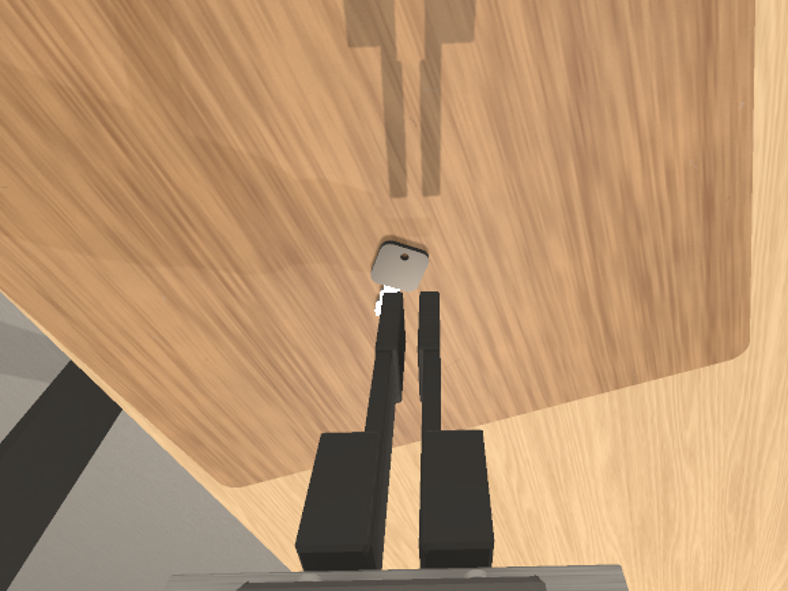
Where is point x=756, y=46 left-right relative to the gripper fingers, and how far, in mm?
right 132
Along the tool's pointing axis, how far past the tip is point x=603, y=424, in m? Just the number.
0.051
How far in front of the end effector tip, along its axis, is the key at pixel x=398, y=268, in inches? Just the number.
1.6
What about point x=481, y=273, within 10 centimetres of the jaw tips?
yes
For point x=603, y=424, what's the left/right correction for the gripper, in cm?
right 11.6
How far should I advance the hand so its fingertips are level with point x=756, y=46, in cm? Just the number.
4.9
